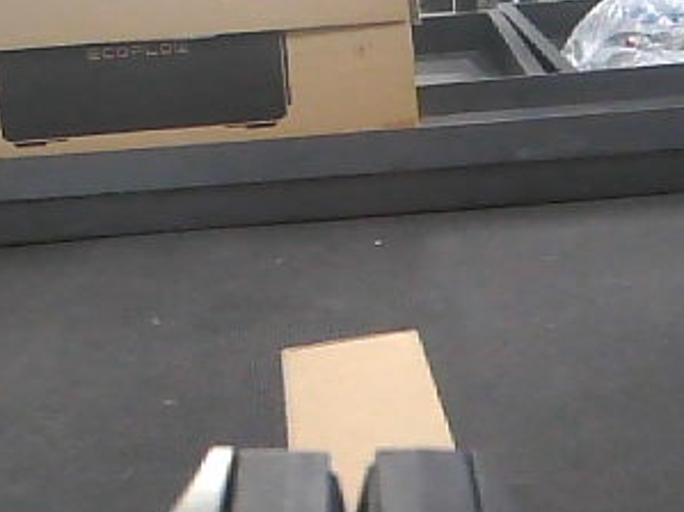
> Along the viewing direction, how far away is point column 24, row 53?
93.5 cm
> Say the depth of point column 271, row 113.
96.9 cm
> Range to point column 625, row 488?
60.6 cm
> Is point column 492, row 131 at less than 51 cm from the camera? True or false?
False
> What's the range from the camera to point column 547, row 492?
60.6 cm
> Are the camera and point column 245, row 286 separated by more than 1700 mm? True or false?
False
